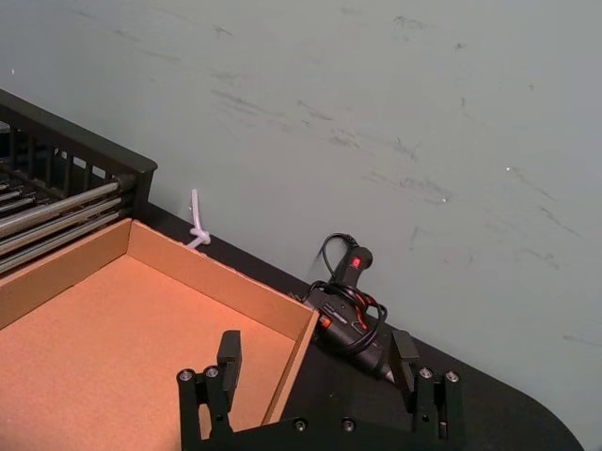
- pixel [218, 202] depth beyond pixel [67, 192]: 67 millimeters
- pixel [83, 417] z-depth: 221 millimeters
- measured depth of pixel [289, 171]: 399 millimeters
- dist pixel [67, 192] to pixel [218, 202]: 154 millimeters
